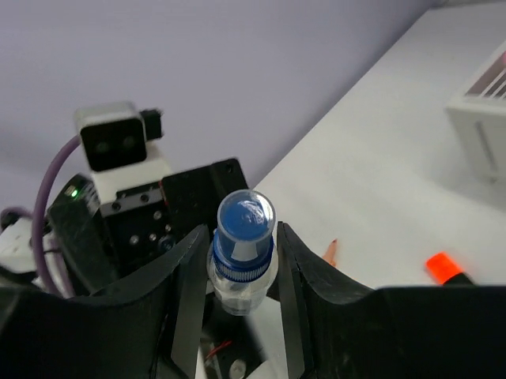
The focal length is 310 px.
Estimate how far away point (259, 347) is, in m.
0.458
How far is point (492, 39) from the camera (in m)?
0.511
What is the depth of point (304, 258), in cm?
9.9
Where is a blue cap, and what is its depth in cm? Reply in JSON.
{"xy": [243, 242], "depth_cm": 11.4}
